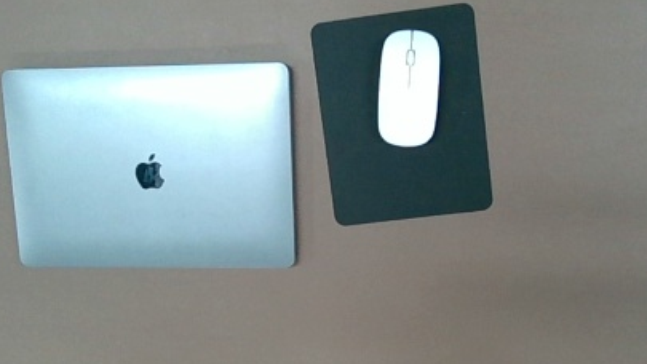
1. Find the true width of the mouse.
approximately 5.8 centimeters
2. What's the biggest dimension of the mouse?
approximately 11.3 centimeters
3. Where along the depth axis is the mouse, counting from the camera?
approximately 60.4 centimeters
